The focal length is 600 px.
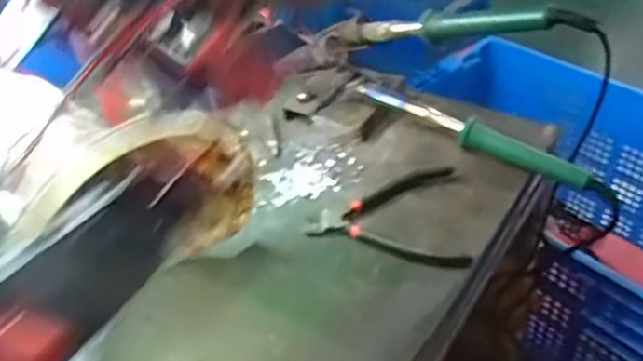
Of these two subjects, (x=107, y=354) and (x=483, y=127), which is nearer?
(x=107, y=354)

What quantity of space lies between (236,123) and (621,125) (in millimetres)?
713

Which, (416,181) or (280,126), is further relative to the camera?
(280,126)

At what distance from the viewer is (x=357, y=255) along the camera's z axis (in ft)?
1.715

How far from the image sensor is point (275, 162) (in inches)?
25.27

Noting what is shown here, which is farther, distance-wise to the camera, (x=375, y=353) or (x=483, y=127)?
(x=483, y=127)

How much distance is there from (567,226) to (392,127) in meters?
0.636

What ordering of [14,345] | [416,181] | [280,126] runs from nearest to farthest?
[14,345] < [416,181] < [280,126]

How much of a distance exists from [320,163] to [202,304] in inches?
8.12

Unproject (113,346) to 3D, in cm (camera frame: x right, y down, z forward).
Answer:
(-16.7, 13.3, 48.3)

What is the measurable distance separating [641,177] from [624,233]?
12.7cm

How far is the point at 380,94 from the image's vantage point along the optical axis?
0.662 meters

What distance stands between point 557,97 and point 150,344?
0.898 meters

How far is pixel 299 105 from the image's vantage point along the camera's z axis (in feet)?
2.284

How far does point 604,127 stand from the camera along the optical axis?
1085 mm

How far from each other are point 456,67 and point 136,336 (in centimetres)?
81.1

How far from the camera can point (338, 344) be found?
464 mm

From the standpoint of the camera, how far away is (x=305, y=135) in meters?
0.688

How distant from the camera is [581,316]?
81.3cm

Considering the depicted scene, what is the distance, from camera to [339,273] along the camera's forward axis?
511 millimetres

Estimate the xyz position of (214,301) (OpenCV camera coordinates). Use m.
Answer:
(-0.089, 0.102, 0.505)

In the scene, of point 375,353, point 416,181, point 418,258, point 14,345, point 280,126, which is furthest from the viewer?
point 280,126

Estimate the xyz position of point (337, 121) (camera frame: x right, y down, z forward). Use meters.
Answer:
(0.018, -0.066, 0.670)
